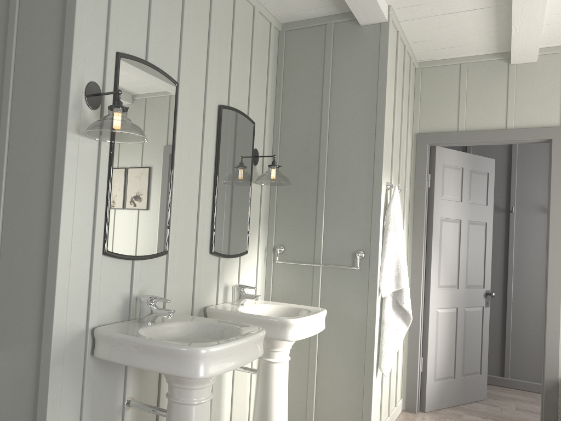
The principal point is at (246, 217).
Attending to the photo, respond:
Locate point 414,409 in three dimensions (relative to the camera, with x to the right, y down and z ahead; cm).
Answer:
(130, 148, 376)

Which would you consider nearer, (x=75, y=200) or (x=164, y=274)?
(x=75, y=200)

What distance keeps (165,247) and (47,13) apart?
1.10m

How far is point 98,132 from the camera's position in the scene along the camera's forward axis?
74.1 inches

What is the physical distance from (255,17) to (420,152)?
5.66 feet

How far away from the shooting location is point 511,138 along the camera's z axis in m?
3.56

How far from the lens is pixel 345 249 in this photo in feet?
10.1

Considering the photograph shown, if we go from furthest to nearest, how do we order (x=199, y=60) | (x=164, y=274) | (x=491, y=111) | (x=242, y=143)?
(x=491, y=111) → (x=242, y=143) → (x=199, y=60) → (x=164, y=274)

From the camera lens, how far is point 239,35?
9.49ft

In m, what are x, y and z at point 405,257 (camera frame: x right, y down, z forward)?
(1.00, 0.25, 3.07)

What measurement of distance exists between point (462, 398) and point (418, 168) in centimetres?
194

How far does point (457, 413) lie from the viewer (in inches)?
151

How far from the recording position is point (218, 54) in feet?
8.84

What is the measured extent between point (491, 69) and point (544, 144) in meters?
1.42

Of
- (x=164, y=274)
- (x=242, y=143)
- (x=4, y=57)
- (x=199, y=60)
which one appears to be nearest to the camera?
(x=4, y=57)

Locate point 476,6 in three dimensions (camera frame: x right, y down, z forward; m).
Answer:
(1.42, -1.30, 2.97)

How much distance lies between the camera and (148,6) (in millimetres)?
2166

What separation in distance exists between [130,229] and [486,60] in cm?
309

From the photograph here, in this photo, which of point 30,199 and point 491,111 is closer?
point 30,199

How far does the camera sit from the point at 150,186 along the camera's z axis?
2.19m

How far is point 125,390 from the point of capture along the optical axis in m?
2.10

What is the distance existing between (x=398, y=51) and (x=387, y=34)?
0.27m

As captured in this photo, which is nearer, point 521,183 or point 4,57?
point 4,57
